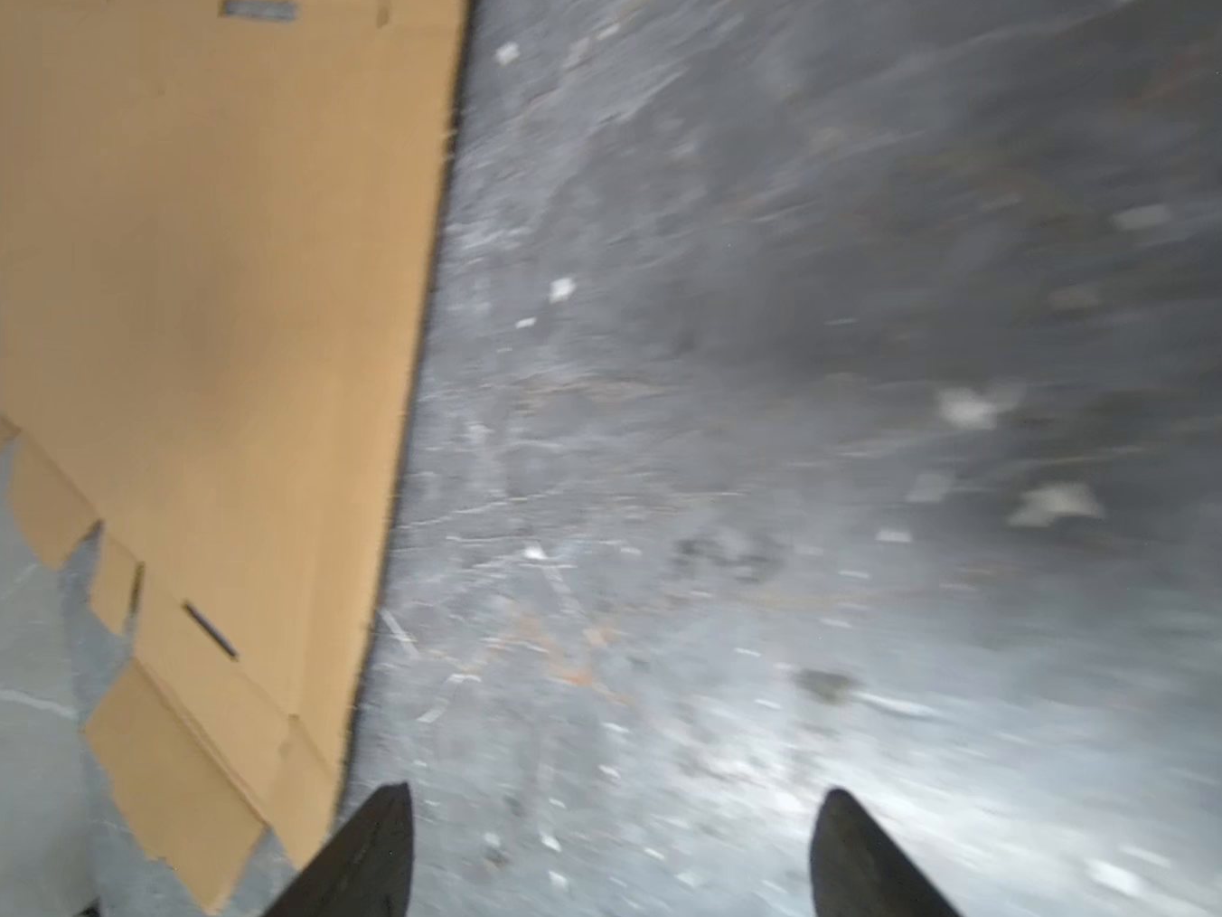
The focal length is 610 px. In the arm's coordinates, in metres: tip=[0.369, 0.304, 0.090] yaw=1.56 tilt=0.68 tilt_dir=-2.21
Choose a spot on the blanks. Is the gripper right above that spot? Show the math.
Blanks: pixel (205, 252)
Spot straight below the gripper: (768, 650)
Gap right in the image ≈ -0.269 m
Gap up in the image ≈ 0.130 m
Image right, in the arm's axes = (cos(yaw), sin(yaw)) = (cos(1.56), sin(1.56)) = (0.011, 1.000)
Image up, in the arm's axes = (-sin(yaw), cos(yaw)) = (-1.000, 0.011)
Move = gap right × image right + gap up × image up = -0.269 × (0.011, 1.000) + 0.130 × (-1.000, 0.011) = (-0.133, -0.268) m
New position = tip + move = (0.369, 0.304) + (-0.133, -0.268) = (0.236, 0.036) m
Length of the move = √((-0.133)² + (-0.268)²) = 0.299 m
Lined up (within 0.02 m)? 0.299 ≥ 0.02, so no
